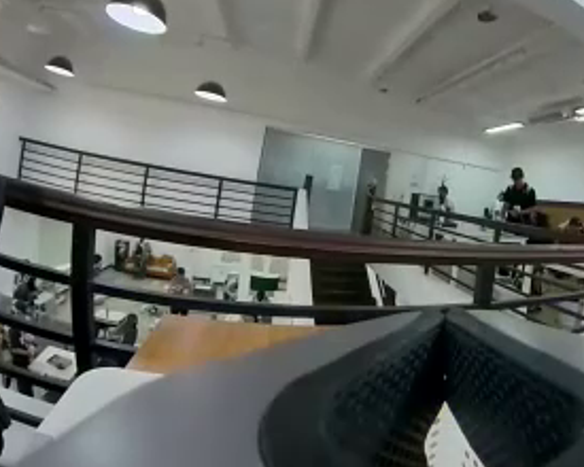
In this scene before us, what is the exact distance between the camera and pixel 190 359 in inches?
26.39

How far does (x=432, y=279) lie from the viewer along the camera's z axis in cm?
364.2

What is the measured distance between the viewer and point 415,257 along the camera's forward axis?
0.968 m

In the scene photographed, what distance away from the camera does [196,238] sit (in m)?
0.897
